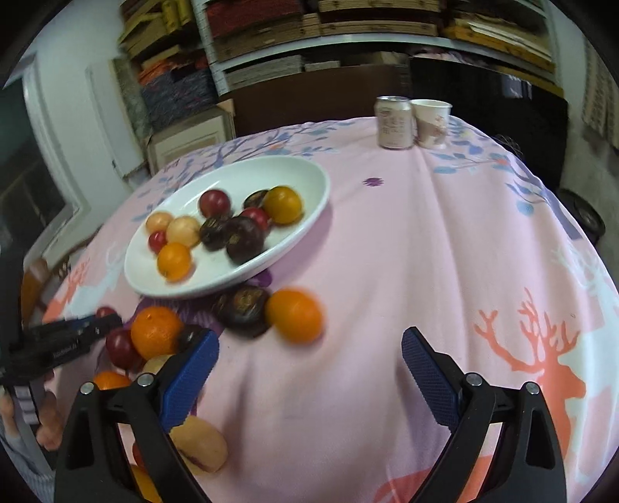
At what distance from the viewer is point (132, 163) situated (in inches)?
42.33

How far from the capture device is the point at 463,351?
12.0cm

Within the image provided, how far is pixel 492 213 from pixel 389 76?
0.997 metres

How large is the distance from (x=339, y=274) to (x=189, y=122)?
1.339 meters

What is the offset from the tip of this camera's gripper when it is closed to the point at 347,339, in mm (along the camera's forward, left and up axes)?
(24, -23, -13)

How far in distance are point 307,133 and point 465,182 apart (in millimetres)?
349

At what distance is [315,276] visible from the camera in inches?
7.75

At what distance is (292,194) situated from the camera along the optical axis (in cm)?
21.9

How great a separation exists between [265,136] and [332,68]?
678 millimetres

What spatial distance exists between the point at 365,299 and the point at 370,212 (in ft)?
0.361

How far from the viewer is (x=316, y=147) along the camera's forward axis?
1.308ft

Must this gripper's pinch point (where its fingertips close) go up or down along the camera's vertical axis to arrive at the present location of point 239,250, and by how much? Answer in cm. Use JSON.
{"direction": "up", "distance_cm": 4.9}

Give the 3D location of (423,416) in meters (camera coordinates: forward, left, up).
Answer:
(0.103, -0.062, -0.085)

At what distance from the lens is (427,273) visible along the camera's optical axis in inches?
6.79

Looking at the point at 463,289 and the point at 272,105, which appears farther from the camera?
the point at 272,105

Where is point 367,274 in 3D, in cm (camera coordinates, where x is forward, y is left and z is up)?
(18.8, -4.5, -0.8)

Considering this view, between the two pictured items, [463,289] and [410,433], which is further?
[463,289]

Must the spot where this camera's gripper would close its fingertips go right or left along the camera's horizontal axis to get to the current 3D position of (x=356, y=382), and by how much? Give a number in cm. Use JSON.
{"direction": "right", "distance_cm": 2.6}

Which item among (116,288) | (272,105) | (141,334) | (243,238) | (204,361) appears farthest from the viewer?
(272,105)

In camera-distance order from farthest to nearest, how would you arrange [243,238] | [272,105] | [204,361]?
[272,105] > [243,238] > [204,361]

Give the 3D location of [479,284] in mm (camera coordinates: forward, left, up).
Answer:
(148, -128, -15)

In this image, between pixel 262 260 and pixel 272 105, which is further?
pixel 272 105

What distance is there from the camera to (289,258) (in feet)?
0.705

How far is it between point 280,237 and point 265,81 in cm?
108.8

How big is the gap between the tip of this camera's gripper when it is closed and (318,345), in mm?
31

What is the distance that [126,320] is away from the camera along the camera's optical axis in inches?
7.91

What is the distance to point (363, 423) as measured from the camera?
0.368ft
